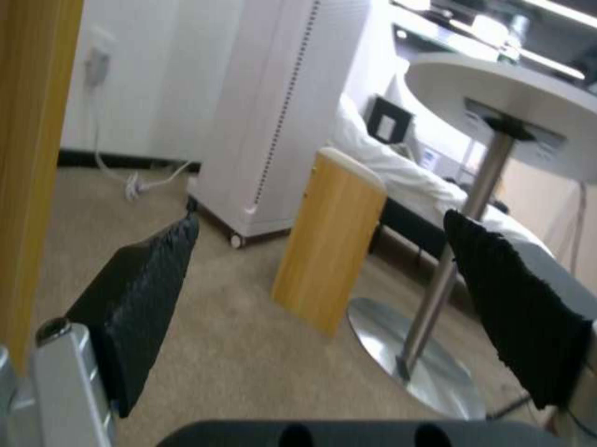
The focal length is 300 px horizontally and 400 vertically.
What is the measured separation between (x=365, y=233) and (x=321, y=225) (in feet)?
0.428

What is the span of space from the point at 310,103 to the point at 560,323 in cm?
116.3

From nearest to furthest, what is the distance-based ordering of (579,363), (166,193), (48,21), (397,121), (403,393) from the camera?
1. (579,363)
2. (48,21)
3. (403,393)
4. (166,193)
5. (397,121)

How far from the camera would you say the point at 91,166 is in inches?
43.54

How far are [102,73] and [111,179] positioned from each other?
279 millimetres

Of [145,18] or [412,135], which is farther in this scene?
[412,135]

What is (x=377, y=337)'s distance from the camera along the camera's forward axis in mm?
1067

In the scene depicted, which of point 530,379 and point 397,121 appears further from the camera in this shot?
point 397,121

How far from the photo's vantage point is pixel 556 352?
0.269ft

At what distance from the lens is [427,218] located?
1.923m

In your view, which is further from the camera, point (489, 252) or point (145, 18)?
point (145, 18)

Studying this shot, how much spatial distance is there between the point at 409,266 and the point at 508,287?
2288 mm

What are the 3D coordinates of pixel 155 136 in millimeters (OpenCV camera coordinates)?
(-638, -288, 1334)

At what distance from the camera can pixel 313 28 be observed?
3.254 feet

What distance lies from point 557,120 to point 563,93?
12.0 cm

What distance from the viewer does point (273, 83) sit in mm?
1022

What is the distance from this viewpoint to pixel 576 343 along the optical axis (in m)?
0.078

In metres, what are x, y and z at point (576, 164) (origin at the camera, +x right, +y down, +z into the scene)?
(0.851, -0.137, 0.922)

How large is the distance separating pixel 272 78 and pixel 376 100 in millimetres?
3972

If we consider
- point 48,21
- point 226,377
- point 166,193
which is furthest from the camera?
point 166,193

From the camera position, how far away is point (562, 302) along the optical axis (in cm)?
8.1

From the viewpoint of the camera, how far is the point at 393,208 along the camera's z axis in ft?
6.631

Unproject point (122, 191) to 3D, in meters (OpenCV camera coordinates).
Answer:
(-0.639, -0.086, 1.080)
